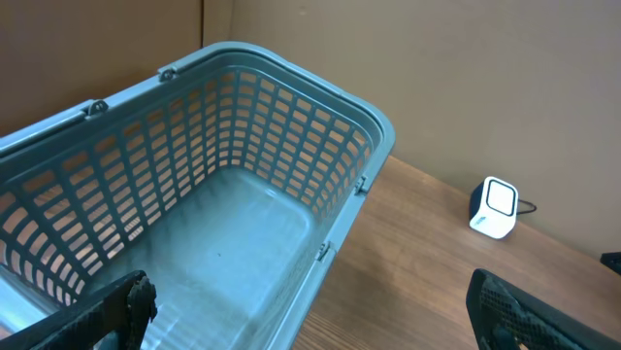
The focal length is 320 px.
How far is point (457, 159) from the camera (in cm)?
82.6
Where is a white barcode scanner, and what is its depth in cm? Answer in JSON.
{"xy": [495, 199], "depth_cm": 75.0}
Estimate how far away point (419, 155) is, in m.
0.860
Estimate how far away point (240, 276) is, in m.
0.506
